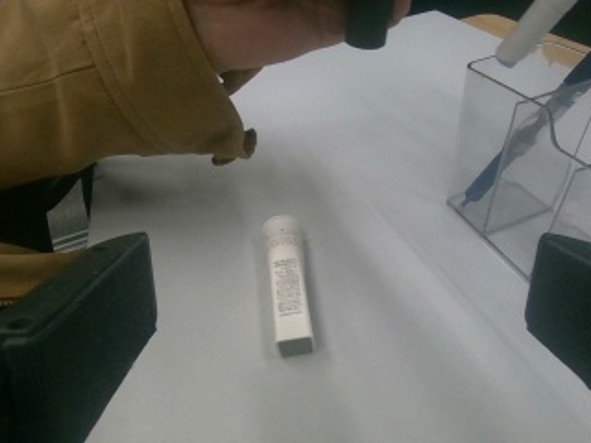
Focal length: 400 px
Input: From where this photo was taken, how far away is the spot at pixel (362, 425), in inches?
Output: About 7.4 in.
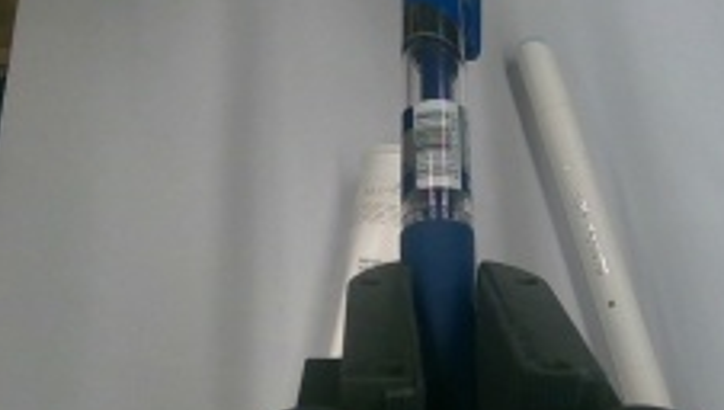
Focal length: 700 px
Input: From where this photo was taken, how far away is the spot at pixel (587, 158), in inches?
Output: About 9.1 in.
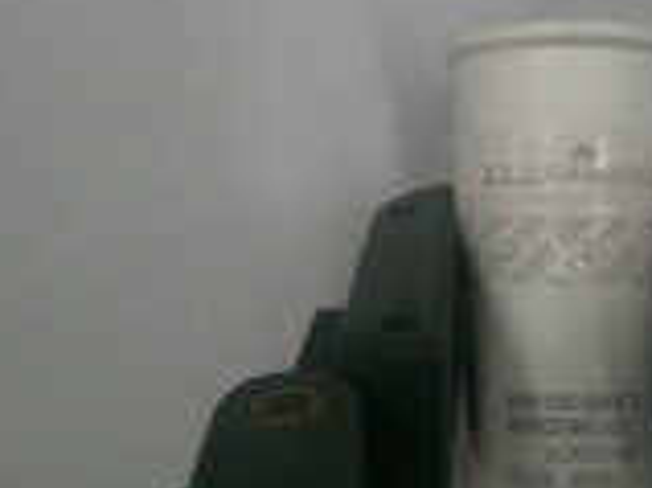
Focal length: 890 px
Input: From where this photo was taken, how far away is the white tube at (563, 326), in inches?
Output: About 2.9 in.
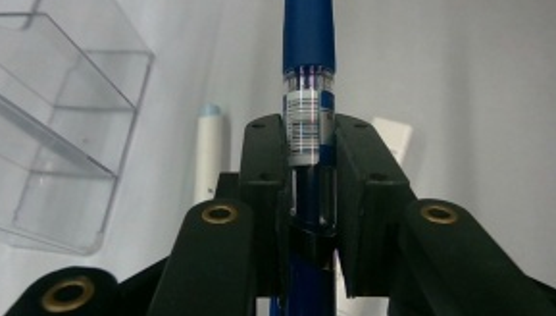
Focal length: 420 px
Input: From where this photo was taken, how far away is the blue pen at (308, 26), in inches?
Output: About 4.1 in.
